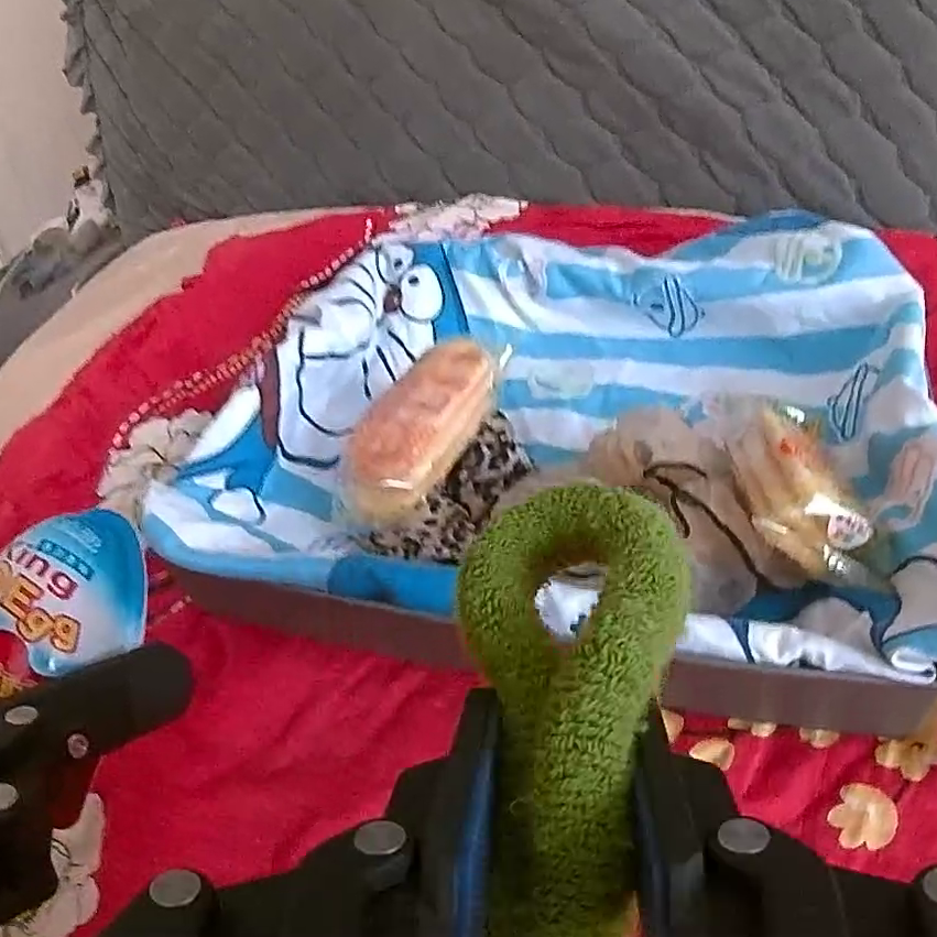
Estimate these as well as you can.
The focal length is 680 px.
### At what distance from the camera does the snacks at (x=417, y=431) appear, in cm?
~24.6cm

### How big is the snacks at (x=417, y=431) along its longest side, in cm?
~8.4cm

